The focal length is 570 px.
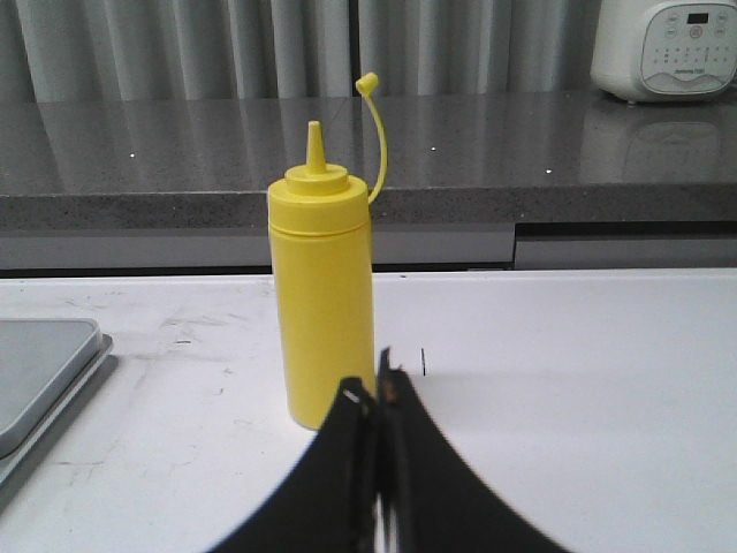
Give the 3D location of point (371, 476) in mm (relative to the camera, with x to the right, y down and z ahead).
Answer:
(1, 30, 81)

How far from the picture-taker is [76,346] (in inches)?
16.65

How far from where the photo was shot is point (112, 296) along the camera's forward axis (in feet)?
1.879

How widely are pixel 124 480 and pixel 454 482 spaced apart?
13.04 inches

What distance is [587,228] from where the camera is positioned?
1.936 feet

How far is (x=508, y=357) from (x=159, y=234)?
0.376m

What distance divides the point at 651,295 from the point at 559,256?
0.096m

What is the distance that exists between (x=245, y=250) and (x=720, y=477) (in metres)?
0.451

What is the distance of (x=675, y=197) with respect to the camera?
551 mm

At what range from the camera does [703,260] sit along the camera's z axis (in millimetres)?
588

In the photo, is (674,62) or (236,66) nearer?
(674,62)

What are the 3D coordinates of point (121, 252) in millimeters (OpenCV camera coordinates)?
(-261, -11, 610)

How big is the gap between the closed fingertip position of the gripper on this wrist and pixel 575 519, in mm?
247

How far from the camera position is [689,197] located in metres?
0.550

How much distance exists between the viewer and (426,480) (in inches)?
2.95

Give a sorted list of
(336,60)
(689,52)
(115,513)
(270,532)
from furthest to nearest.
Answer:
(336,60)
(689,52)
(115,513)
(270,532)

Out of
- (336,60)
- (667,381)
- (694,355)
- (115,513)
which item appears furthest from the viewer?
(336,60)

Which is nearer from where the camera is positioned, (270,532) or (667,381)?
(270,532)

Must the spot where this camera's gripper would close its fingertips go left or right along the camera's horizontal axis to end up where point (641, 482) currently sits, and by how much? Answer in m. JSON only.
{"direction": "right", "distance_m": 0.157}

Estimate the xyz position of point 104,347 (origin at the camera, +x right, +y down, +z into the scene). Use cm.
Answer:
(-20.4, 6.6, 44.7)

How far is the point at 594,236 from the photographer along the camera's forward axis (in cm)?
58.8

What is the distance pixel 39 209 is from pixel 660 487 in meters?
0.593

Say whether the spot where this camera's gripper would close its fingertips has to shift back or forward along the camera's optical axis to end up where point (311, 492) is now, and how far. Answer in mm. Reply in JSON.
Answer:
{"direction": "back", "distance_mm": 44}

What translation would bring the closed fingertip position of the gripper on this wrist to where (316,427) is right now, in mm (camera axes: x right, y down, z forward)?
(-36, 78, 262)

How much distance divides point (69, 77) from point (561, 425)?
3.880ft

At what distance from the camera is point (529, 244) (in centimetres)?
59.2

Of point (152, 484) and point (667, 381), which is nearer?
point (152, 484)
